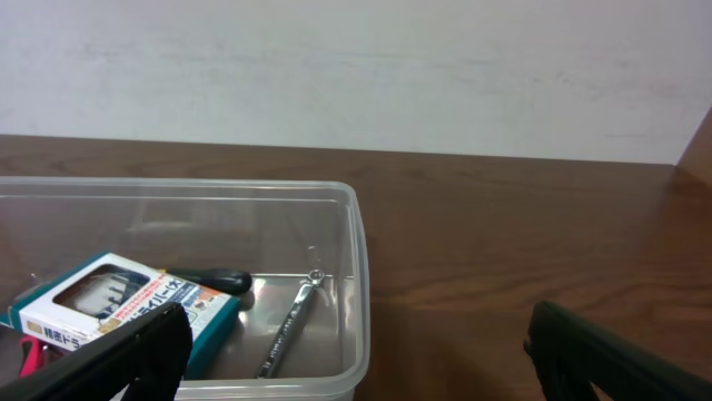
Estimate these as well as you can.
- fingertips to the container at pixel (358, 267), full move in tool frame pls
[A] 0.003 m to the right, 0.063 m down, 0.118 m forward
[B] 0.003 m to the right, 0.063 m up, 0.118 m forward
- A
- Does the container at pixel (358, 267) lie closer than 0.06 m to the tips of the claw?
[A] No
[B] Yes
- A
